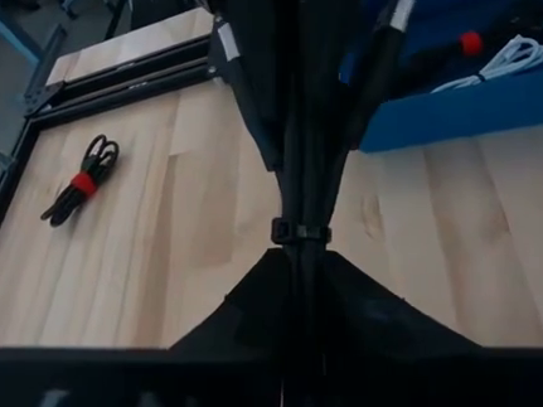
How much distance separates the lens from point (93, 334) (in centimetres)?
38.8

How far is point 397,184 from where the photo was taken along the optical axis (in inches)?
14.25

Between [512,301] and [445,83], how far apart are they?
8.29 inches

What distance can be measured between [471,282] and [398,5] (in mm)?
243

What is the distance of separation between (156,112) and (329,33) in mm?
483

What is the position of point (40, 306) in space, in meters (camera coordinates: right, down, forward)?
(-0.246, 0.110, 0.431)

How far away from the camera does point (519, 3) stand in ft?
1.30

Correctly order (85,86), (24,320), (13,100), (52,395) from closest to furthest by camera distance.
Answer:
(52,395) < (24,320) < (85,86) < (13,100)

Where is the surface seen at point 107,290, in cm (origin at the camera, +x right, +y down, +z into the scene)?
(-16.6, 8.8, 41.1)

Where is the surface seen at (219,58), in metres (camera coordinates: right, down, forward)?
(-0.065, -0.181, 0.508)

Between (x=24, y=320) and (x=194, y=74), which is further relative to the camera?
(x=194, y=74)

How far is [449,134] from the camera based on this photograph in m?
0.36

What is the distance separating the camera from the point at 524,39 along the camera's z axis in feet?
1.18

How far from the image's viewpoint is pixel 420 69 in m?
0.39

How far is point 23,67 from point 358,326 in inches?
134.04

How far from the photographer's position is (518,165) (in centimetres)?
33.3

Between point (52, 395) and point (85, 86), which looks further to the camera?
point (85, 86)

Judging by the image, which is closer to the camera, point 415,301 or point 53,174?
point 415,301

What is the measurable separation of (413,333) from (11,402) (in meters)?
0.05

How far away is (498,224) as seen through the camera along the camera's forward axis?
0.31m

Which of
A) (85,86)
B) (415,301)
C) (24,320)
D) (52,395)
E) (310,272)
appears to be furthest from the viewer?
(85,86)

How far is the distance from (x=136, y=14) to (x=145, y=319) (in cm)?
224.3

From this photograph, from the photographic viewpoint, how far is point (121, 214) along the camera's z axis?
462 millimetres
